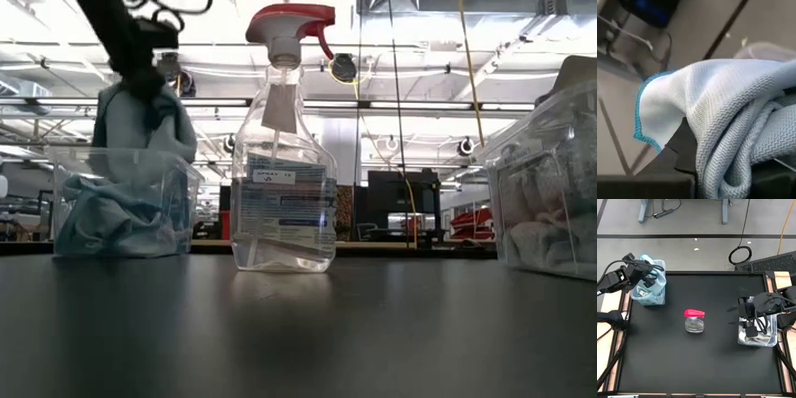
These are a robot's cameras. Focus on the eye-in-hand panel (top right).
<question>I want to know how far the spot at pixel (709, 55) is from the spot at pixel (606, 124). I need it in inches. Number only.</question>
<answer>58</answer>
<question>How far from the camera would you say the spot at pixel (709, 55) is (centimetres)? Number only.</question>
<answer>179</answer>
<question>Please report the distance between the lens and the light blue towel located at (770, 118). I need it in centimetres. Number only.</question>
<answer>8</answer>
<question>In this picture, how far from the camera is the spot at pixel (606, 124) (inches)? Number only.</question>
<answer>99</answer>
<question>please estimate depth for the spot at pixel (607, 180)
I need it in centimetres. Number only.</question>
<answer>3</answer>
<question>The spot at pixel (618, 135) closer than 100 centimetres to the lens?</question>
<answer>No.</answer>
